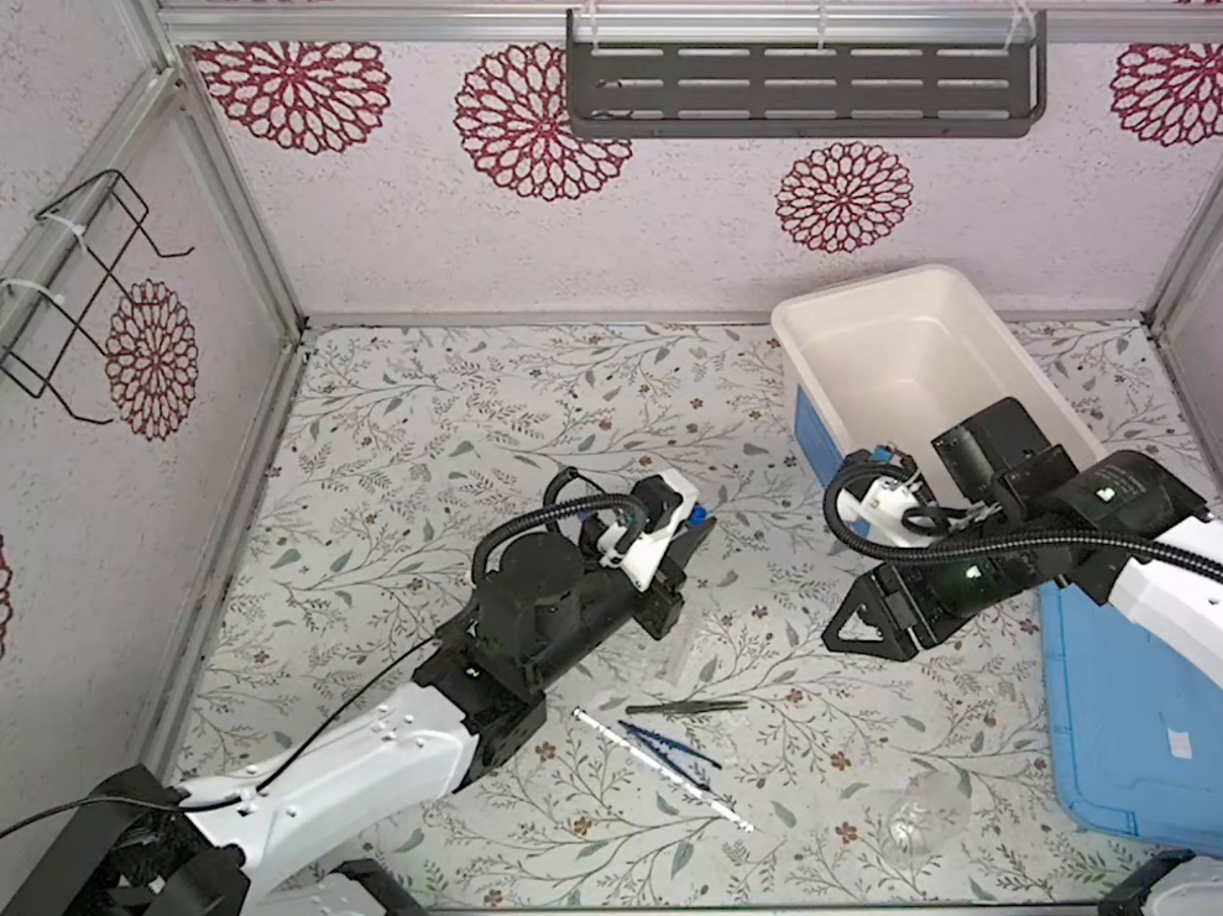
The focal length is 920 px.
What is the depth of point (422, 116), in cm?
104.9
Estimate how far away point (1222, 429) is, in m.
1.158
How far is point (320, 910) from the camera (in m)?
0.594
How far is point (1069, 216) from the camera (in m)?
1.172
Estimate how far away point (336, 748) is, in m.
0.531
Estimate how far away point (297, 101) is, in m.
1.030
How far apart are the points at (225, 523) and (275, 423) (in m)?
0.137
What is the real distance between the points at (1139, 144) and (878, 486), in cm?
67.7
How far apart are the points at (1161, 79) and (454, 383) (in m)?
0.903
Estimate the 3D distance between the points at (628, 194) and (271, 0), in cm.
43.3
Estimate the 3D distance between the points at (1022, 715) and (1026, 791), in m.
0.075
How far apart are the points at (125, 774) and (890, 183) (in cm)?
97.3
